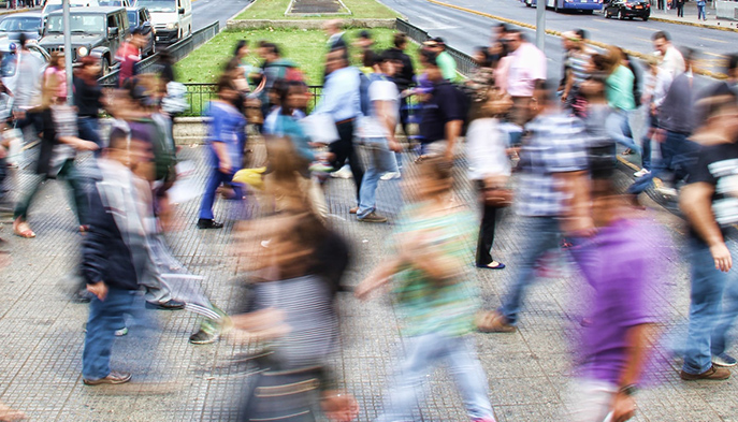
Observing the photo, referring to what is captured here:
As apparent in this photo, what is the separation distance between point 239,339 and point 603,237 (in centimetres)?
346

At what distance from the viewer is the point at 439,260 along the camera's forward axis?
15.3 ft

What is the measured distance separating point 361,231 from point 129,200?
4.25m

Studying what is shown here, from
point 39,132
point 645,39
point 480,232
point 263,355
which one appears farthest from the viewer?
point 645,39

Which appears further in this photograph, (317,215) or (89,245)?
(89,245)

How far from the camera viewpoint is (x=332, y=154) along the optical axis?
9633 mm

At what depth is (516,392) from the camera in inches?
234

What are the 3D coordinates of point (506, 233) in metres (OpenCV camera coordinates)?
(1.43, 0.24, 9.61)

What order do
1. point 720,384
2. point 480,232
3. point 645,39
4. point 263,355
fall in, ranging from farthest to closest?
point 645,39
point 480,232
point 720,384
point 263,355

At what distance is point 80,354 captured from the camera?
6.51 meters

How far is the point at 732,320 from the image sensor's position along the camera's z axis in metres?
6.19

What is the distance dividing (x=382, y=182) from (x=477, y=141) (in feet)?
13.8

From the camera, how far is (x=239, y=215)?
33.5ft

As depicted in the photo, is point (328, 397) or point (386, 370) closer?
point (328, 397)

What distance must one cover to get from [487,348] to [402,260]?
2222 mm

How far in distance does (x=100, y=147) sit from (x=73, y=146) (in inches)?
10.0

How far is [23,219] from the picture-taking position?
9.44 metres

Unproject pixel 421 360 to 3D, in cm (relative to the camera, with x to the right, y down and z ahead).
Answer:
(28, 79, 486)

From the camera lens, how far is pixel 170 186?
7.32 metres

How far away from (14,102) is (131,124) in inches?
177

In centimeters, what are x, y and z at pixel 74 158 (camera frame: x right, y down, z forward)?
(-291, -52, 903)

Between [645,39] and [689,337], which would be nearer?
[689,337]

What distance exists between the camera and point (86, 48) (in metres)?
22.1
